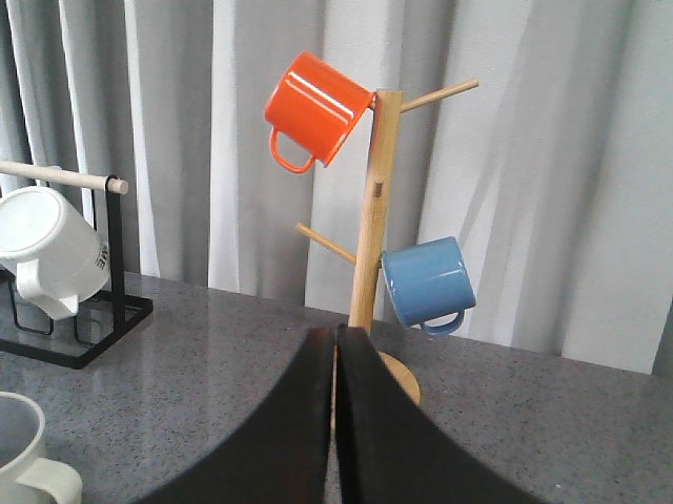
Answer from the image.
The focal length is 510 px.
Q: Does the surface at (73, 281) sit beyond the 0.2m mark from the camera? True or false?
A: True.
Q: Give me the range from the camera to the surface at (541, 17). Reply in plain English.
A: The camera sees the surface at (541, 17) at a depth of 0.481m.
Q: Relative to the camera, is the surface at (33, 464) farther off than the surface at (314, 285)? True or false?
A: False.
